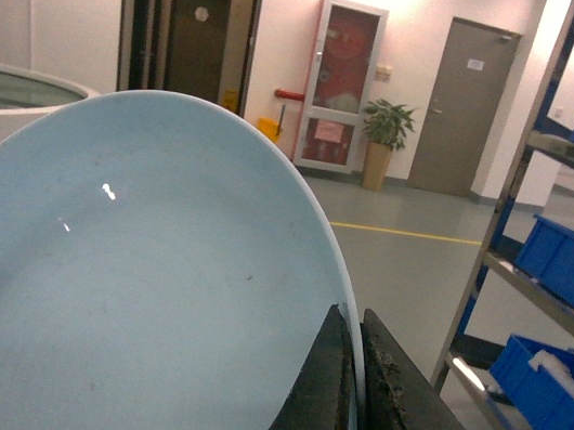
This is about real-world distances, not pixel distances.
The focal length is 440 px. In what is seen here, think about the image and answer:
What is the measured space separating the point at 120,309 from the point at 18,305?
1.58 inches

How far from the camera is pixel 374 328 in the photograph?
3.34 inches

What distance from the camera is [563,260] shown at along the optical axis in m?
1.216

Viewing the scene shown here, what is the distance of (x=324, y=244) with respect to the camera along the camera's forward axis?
9.6cm

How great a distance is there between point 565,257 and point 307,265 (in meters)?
1.379

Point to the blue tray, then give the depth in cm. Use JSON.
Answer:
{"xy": [131, 312], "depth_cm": 13.6}

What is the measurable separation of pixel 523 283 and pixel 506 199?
0.294 metres

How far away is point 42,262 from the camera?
15.5cm

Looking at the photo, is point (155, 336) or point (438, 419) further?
point (155, 336)

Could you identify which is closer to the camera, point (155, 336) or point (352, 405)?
point (352, 405)

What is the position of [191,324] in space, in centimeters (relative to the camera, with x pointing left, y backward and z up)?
(2.8, -12.7, -3.2)

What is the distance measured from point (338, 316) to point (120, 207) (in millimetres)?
97

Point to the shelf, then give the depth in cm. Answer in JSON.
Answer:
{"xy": [572, 318], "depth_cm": 108.2}

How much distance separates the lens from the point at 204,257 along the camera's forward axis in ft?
0.441

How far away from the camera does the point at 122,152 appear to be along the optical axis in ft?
0.495

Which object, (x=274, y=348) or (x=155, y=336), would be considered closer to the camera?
(x=274, y=348)

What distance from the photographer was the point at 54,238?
157 millimetres

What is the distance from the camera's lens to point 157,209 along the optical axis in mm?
147

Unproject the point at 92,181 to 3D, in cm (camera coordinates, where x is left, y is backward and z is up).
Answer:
(6.8, -15.7, 1.2)
